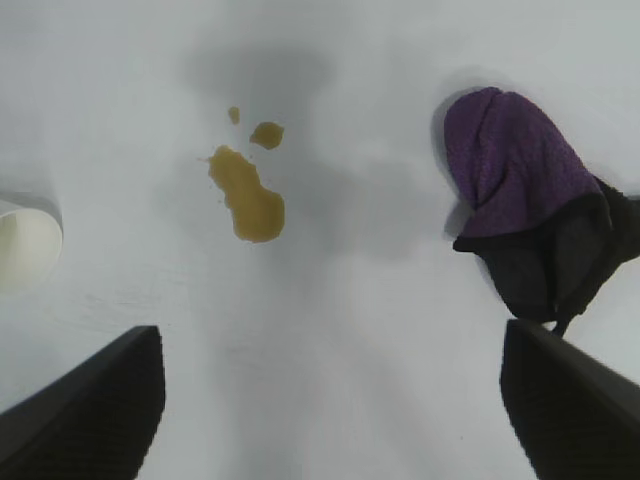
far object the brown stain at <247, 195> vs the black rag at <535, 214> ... brown stain
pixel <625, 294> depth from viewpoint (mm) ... 270
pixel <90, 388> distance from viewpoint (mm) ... 85
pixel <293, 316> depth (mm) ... 335
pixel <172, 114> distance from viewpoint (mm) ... 374
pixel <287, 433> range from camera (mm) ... 333
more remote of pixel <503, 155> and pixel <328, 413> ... pixel <328, 413>
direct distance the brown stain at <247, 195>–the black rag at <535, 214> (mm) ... 184
